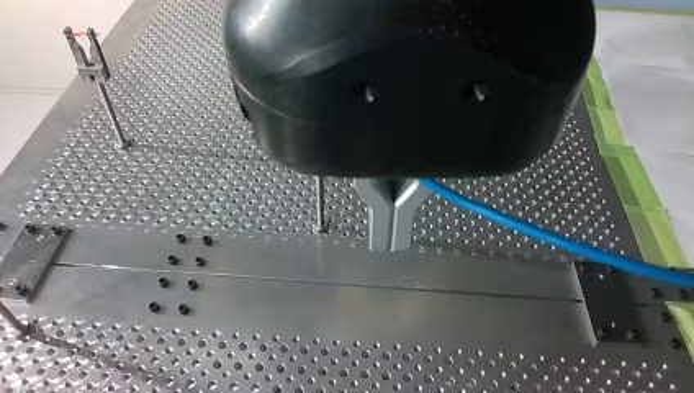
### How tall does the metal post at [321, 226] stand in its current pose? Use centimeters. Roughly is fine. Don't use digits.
Seven centimetres.

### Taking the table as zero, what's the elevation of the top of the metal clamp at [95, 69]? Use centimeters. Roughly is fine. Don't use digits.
Sixteen centimetres.

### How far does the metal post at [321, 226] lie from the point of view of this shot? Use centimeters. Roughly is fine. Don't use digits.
Fifty-nine centimetres.

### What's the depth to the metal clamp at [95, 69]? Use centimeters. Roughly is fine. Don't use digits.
Fifty-nine centimetres.

